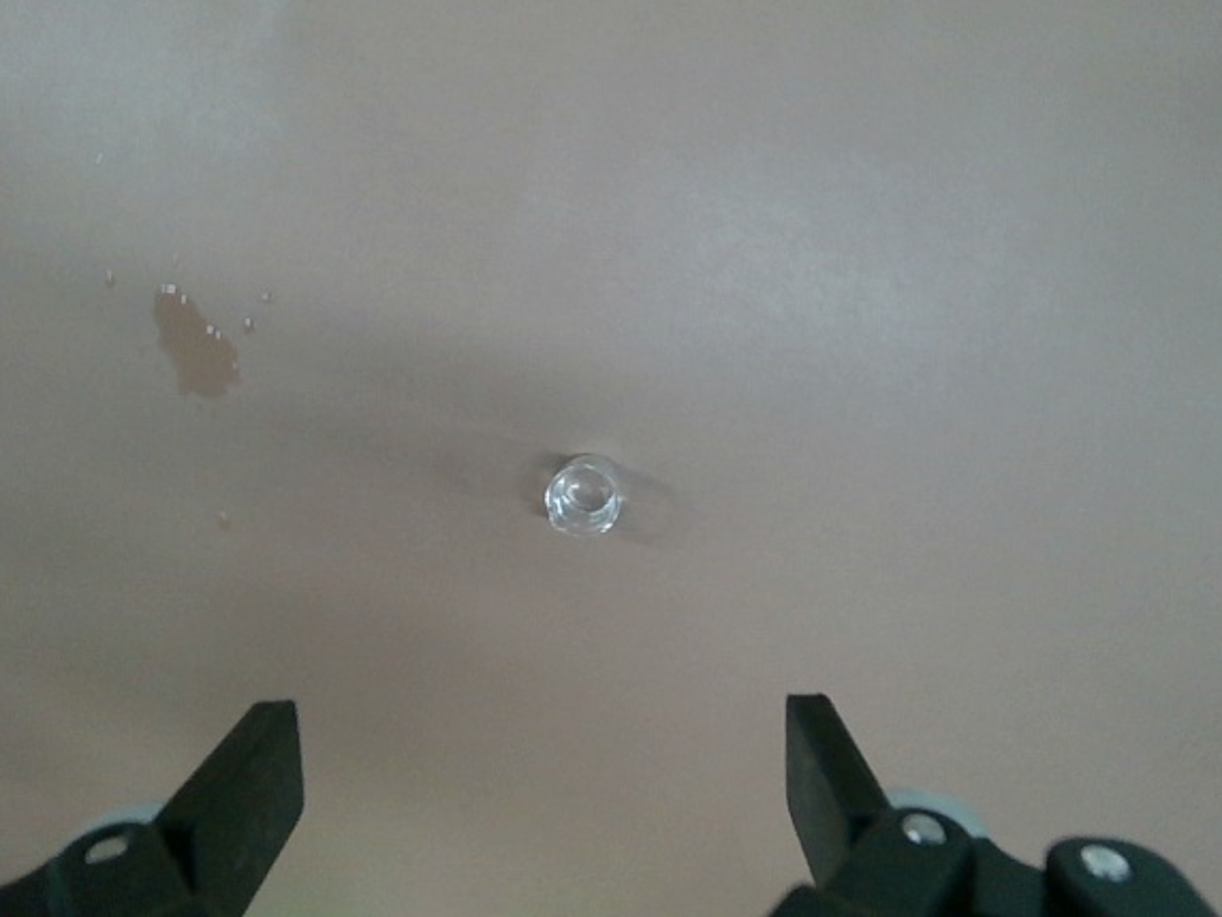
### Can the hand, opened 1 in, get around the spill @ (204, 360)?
Nope

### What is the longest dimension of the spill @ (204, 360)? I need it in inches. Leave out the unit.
4

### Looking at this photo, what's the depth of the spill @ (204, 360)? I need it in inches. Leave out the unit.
25

